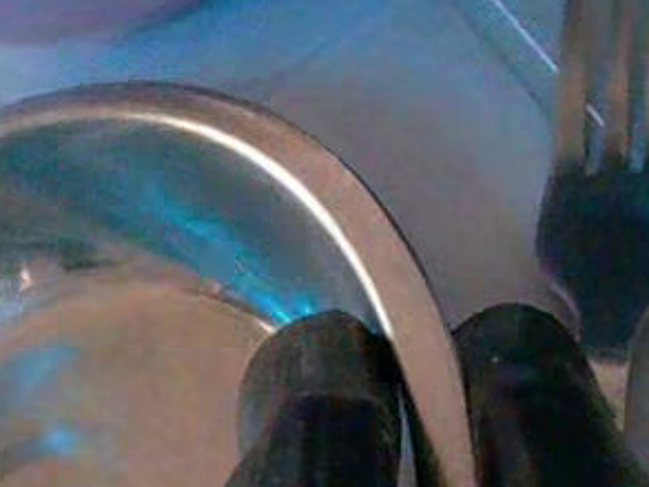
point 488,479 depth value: 71mm
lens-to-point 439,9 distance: 163mm
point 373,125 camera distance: 153mm
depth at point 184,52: 194mm
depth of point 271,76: 176mm
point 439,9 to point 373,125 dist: 27mm
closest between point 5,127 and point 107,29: point 5,127
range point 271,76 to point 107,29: 34mm
